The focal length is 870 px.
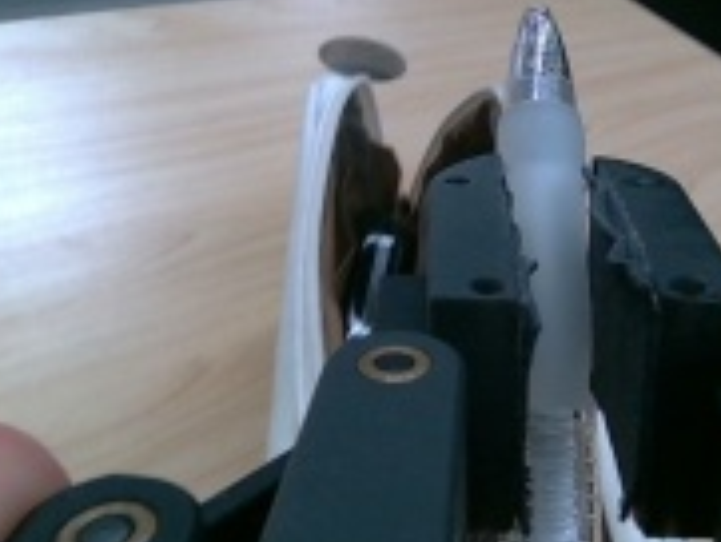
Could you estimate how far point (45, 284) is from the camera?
31.8 cm

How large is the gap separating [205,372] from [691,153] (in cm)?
29.6

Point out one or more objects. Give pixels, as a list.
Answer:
- frosted white pen (547, 169)

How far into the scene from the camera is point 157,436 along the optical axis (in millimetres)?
278

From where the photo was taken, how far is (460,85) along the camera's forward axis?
1.550ft

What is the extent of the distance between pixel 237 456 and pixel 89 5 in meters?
1.60

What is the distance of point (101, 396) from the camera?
0.938 ft

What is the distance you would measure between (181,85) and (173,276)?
13.5cm

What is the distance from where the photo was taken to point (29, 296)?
0.31 meters

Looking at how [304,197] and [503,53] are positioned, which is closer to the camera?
[304,197]

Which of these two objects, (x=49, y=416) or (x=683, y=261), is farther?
(x=49, y=416)

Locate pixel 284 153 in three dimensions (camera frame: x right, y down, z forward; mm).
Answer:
(-33, -54, 398)

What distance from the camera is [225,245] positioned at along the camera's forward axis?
13.64 inches

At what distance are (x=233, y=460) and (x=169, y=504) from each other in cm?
21.4

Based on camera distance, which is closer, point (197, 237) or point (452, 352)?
point (452, 352)

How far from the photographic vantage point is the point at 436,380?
0.240 ft

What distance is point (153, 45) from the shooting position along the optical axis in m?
0.45

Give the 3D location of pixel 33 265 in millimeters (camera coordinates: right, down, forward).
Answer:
(-115, -3, 325)
